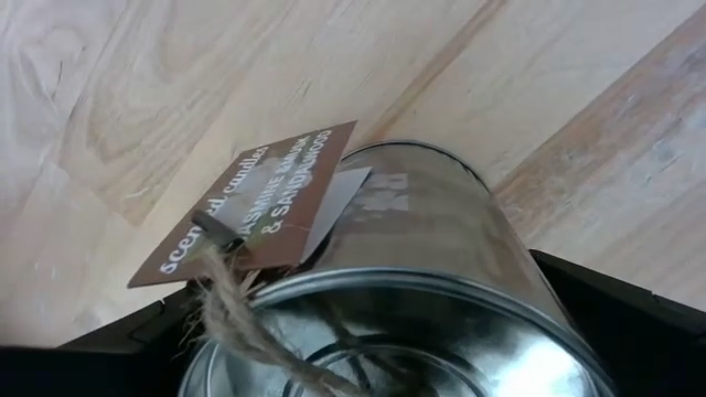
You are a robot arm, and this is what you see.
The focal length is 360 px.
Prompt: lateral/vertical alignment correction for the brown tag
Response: left by 3.1 cm and up by 2.9 cm

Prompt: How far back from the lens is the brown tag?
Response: approx. 7.9 cm

